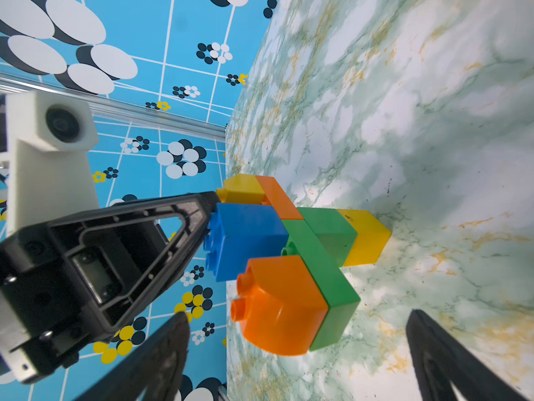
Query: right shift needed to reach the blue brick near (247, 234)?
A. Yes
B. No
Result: B. No
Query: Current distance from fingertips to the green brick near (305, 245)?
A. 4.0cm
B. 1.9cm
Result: A. 4.0cm
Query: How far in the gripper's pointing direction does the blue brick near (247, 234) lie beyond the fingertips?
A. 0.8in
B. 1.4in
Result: B. 1.4in
